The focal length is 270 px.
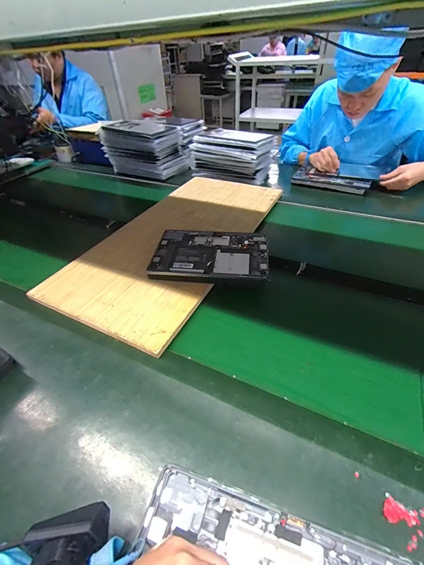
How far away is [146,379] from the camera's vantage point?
0.44 metres

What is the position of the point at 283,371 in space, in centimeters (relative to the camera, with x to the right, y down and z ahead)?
(11.7, 14.5, 44.2)

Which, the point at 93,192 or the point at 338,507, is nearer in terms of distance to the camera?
the point at 338,507

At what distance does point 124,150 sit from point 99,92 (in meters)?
0.85

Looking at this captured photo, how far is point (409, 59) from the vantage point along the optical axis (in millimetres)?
1824

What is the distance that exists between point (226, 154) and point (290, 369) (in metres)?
0.81

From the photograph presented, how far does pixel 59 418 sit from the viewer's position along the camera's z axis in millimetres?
406

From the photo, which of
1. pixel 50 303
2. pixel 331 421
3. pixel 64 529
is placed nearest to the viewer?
pixel 64 529

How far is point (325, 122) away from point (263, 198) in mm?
485

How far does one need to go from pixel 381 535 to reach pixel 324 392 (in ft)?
0.53

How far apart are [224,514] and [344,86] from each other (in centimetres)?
104.1

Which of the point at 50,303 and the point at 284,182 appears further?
the point at 284,182

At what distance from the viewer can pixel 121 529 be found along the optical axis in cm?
31.0

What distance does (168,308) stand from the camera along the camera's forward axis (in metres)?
0.53

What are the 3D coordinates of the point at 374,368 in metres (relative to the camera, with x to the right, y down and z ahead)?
(0.265, 0.140, 0.440)

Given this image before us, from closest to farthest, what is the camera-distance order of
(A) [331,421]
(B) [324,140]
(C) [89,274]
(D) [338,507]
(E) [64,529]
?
(E) [64,529] < (D) [338,507] < (A) [331,421] < (C) [89,274] < (B) [324,140]

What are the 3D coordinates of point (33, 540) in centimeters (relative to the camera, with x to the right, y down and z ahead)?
(-16.6, 24.0, 25.2)

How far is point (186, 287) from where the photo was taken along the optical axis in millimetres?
565

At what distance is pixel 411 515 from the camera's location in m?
0.30

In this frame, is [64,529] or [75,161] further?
[75,161]

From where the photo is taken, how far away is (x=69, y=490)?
0.34m

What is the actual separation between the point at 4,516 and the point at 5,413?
5.60 inches

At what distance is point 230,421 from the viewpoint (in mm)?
380
